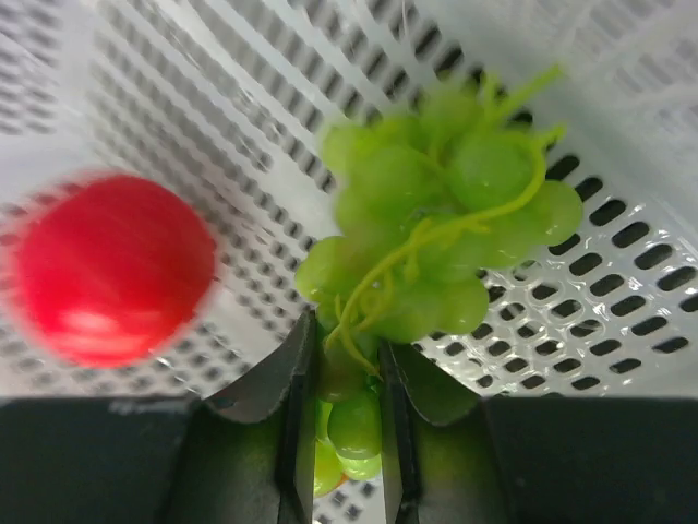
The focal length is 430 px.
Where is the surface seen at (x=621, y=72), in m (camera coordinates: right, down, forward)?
(0.075, -0.054, 0.118)

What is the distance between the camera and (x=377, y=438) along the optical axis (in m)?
0.119

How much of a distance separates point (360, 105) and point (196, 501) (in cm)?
14.5

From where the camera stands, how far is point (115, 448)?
3.1cm

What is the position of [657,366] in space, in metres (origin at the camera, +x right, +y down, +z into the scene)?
(0.107, 0.035, 0.148)

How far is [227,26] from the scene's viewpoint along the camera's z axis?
166 millimetres

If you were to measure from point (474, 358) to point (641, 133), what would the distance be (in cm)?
10.3

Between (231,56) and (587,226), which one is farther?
(231,56)

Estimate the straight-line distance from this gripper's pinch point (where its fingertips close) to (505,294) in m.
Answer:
0.062

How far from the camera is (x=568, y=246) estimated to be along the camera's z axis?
14.3cm

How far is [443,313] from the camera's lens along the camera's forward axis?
123 mm

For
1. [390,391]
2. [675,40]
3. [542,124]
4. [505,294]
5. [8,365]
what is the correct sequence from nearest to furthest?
[390,391]
[675,40]
[542,124]
[505,294]
[8,365]

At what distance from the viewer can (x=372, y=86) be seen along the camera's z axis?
151 millimetres

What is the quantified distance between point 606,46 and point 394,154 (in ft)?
0.217

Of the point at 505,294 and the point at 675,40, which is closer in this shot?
the point at 675,40

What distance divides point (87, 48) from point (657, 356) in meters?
0.278

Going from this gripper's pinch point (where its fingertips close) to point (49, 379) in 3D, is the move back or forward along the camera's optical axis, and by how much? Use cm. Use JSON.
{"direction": "forward", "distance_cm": 10.8}

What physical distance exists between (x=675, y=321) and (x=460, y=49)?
0.368 feet

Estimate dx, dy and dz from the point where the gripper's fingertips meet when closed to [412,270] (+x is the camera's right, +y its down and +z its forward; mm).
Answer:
(18, -18, -31)

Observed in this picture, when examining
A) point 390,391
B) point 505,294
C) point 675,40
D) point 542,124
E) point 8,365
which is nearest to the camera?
point 390,391

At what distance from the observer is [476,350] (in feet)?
0.590

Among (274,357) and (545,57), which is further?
(545,57)

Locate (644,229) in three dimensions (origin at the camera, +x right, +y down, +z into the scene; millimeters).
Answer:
(90, -11, 131)

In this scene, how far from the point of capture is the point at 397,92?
0.148 metres

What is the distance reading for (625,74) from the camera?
4.65 inches

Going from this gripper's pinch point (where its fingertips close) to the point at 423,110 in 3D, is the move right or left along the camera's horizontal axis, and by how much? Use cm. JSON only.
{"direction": "right", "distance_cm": 2.3}

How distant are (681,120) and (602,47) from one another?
0.097 ft
